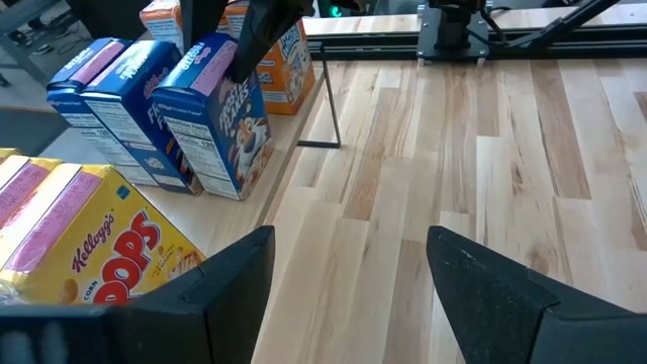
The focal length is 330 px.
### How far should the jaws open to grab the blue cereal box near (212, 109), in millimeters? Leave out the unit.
77

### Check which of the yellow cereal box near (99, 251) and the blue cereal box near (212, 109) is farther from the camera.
blue cereal box

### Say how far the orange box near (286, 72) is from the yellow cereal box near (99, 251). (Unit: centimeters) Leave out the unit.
23.3

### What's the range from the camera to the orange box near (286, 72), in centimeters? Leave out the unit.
33.3

